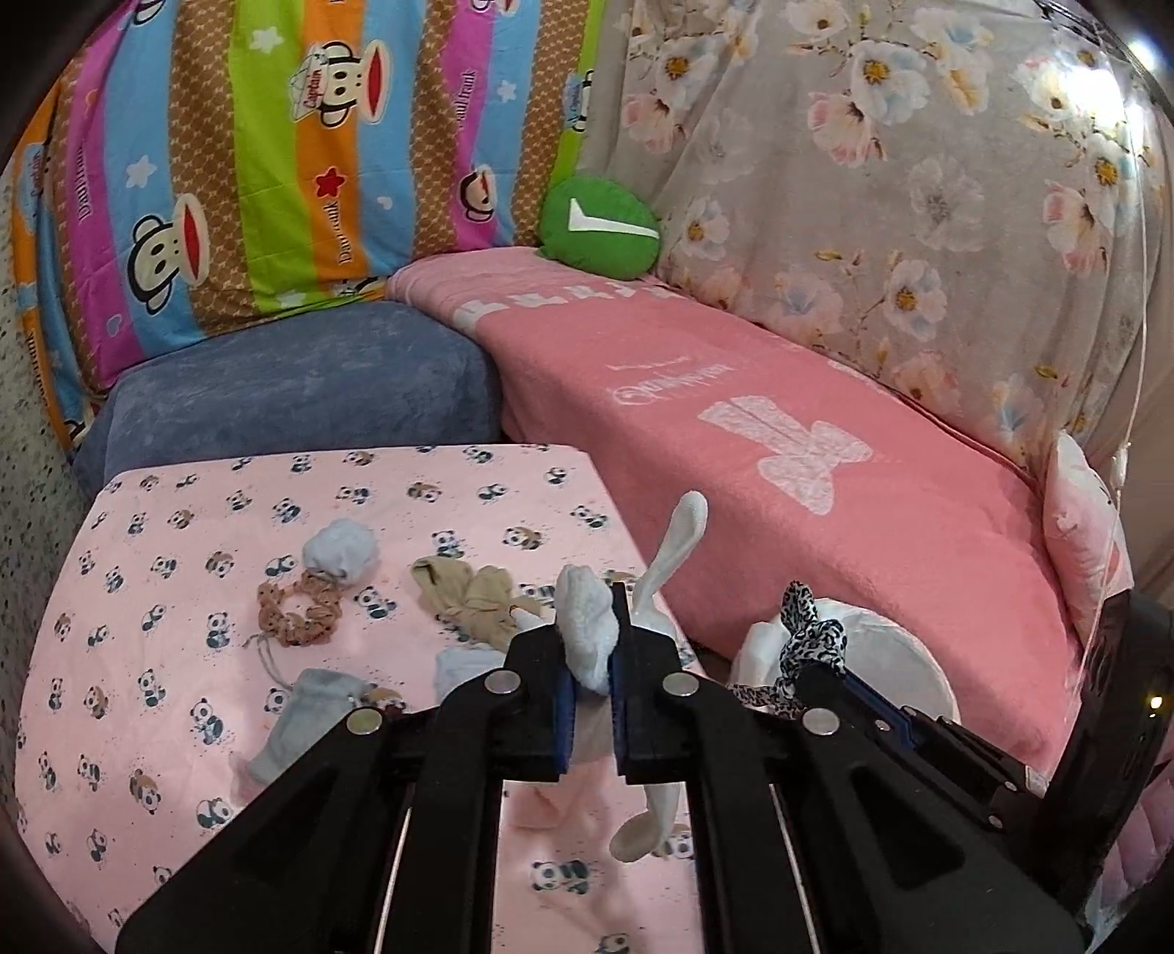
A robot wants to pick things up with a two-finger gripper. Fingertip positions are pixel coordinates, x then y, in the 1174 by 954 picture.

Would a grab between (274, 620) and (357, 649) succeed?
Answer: No

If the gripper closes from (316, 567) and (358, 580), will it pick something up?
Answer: No

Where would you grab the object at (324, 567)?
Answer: [[298, 563], [378, 585]]

